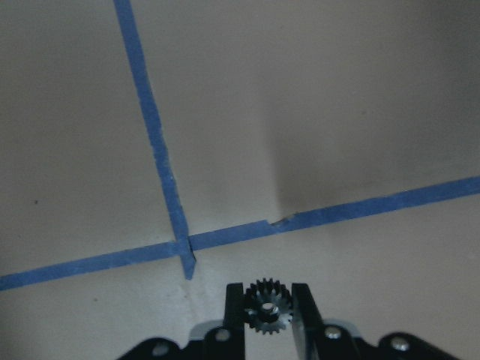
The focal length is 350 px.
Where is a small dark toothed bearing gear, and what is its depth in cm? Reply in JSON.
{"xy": [268, 313], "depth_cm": 15.1}
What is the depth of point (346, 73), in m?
0.198
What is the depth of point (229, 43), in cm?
20.4
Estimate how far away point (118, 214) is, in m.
0.225
